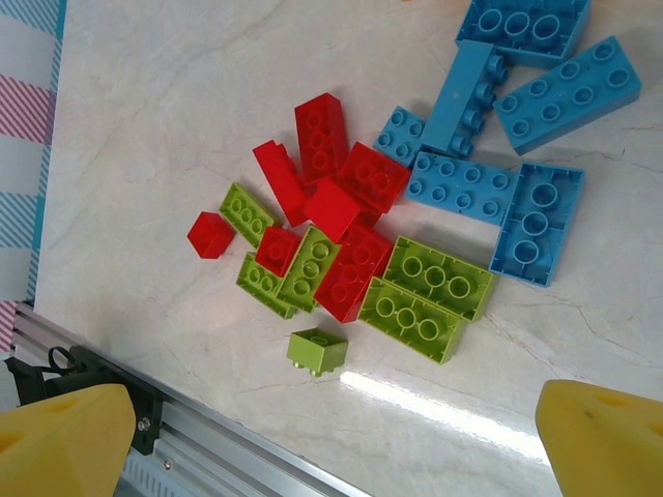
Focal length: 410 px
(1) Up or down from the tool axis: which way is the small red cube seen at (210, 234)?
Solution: down
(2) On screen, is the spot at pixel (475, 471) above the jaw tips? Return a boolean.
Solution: false
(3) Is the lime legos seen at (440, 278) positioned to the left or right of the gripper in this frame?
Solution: right
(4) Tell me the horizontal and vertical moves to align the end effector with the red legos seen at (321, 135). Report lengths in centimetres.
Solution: left 0.6 centimeters / up 1.5 centimeters
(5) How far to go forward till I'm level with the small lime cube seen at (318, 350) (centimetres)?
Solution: approx. 15.6 centimeters
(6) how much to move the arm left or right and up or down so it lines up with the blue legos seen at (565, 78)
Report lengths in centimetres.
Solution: right 12.4 centimeters / up 6.0 centimeters
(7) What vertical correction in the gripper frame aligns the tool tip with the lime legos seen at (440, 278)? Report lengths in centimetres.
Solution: down 5.7 centimeters
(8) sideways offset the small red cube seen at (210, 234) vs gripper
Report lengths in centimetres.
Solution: left 10.7 centimeters
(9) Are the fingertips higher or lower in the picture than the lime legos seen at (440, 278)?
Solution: lower
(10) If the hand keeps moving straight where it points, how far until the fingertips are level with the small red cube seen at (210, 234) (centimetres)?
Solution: approx. 26.7 centimeters
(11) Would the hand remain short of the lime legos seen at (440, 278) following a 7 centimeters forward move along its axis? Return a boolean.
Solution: true
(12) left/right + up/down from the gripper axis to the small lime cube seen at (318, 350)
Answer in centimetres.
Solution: left 0.8 centimeters / down 11.6 centimeters
